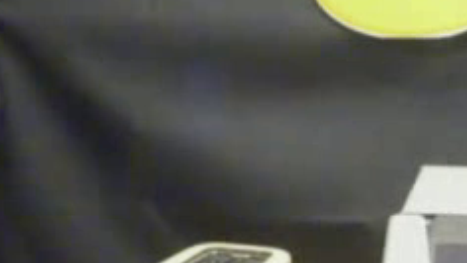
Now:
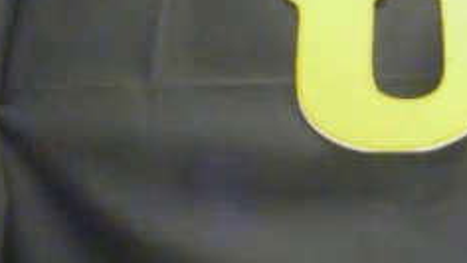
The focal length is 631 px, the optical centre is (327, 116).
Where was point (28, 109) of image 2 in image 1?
[22, 2]
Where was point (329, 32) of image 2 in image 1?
out of view
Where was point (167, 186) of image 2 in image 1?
[172, 78]
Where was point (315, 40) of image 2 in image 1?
out of view
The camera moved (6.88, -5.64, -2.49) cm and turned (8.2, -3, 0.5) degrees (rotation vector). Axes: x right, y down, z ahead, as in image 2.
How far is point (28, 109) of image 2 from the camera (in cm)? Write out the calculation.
In image 1: (22, 2)
Lens distortion: too large to triangulate
Estimated depth ≈ 105.0 cm
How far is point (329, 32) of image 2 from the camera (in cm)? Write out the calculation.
In image 1: out of view, so can't triangulate
Estimated depth ≈ 102.1 cm
